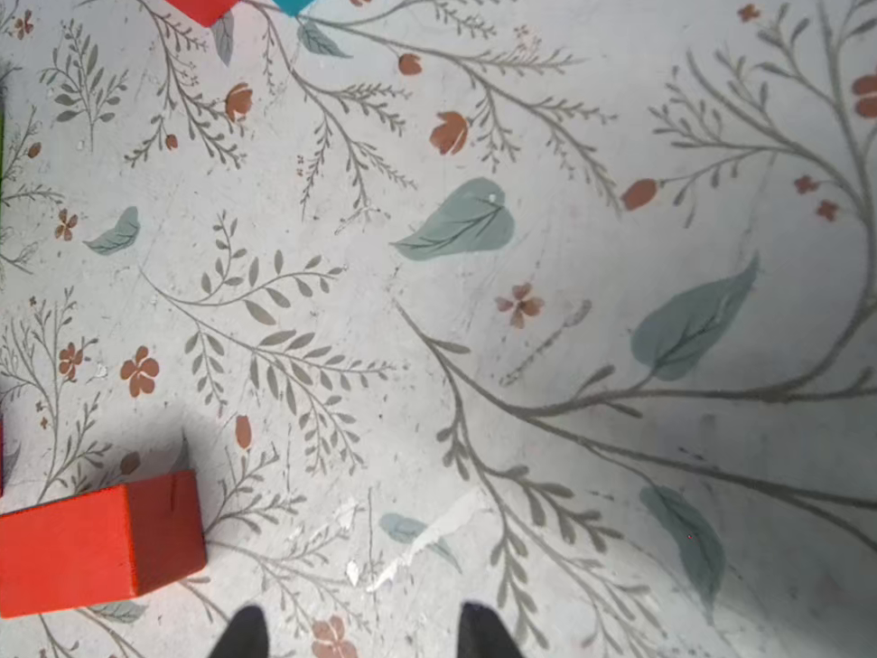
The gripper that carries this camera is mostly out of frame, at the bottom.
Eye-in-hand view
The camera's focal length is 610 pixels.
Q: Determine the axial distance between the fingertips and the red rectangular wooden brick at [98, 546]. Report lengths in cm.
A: 6.2
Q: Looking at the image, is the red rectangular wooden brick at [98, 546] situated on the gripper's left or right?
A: left
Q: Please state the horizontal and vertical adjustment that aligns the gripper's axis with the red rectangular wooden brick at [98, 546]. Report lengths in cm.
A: 7.8 to the left, 4.9 down
